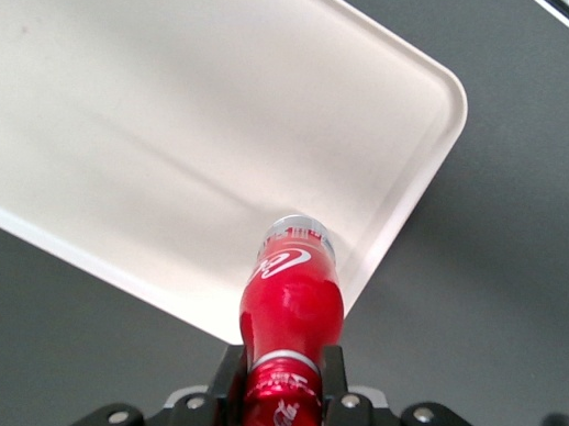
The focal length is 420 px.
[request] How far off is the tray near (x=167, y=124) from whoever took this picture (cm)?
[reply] 31 centimetres from the camera.
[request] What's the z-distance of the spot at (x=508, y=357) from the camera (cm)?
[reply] 35 centimetres from the camera.
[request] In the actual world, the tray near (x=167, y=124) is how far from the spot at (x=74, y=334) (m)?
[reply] Roughly 0.18 metres.
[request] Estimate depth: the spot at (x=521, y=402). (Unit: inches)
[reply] Its depth is about 14 inches.
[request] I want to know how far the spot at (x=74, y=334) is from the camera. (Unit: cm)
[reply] I'd say 34 centimetres.
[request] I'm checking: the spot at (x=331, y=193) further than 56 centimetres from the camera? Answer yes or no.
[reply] No
